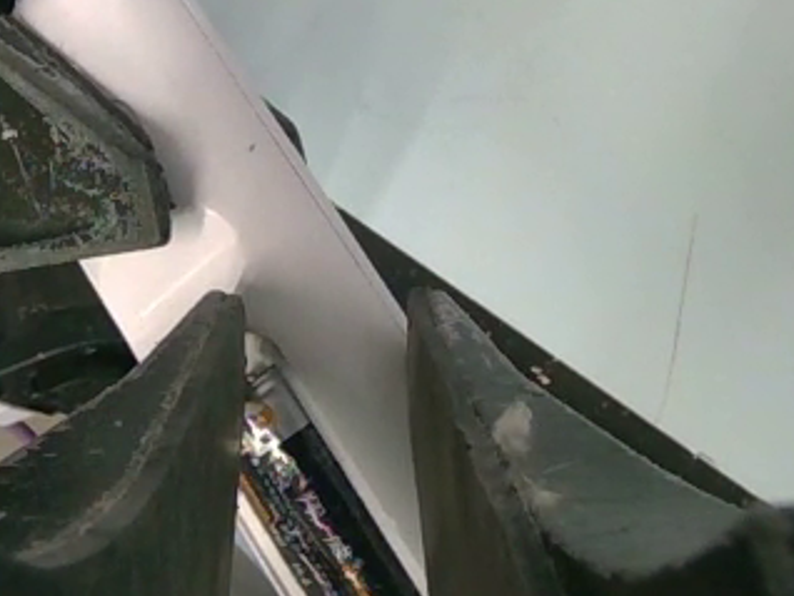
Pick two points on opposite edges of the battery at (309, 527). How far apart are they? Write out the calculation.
True size: about 1.4 cm
Opposite edges: (278, 547), (357, 499)
Size in the image = sqrt((357 - 278)^2 + (547 - 499)^2) = 92 px
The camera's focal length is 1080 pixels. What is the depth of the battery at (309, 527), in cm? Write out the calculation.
Depth = focal length * true size / size in the image = 1080 * 1.4 / 92 = 16.4 cm
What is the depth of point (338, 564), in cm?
15.2
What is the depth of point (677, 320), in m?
0.38
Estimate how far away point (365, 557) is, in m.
0.15
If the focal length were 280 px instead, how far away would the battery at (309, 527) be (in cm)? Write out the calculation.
Depth = focal length * true size / size in the image = 280 * 1.4 / 92 = 4.3 cm
